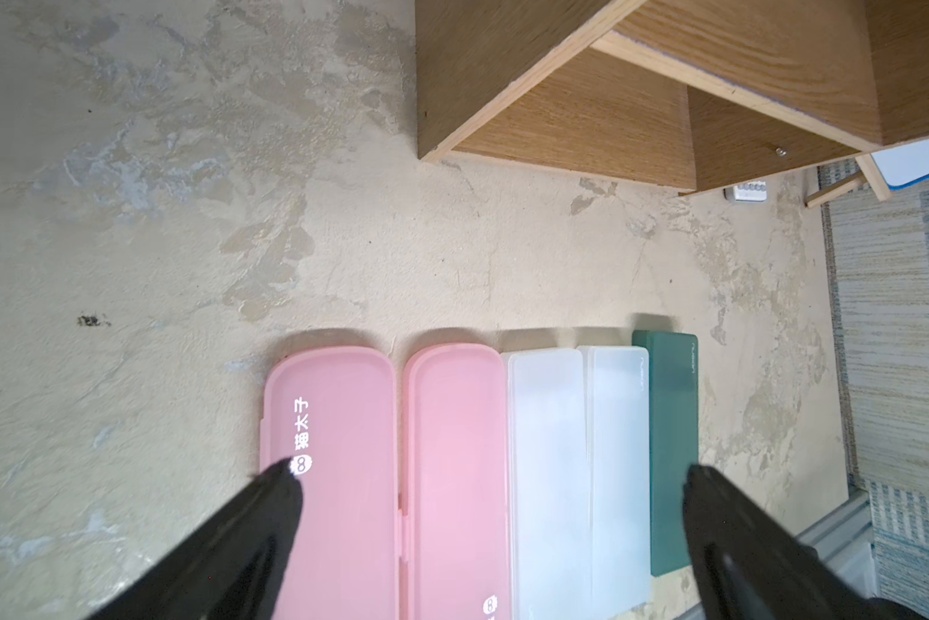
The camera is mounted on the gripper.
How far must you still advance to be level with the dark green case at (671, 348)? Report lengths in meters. About 0.250 m along the axis.
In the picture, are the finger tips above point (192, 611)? Yes.
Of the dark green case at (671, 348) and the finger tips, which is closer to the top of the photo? The dark green case at (671, 348) is closer to the top edge than the finger tips.
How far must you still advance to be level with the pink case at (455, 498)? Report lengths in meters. About 0.110 m along the axis.
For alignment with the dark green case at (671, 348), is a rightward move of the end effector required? yes
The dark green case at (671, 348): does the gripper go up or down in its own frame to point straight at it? In the gripper frame, the vertical direction toward the dark green case at (671, 348) is down.
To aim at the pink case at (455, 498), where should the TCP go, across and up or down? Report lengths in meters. Move the gripper 0.029 m left and 0.168 m down.
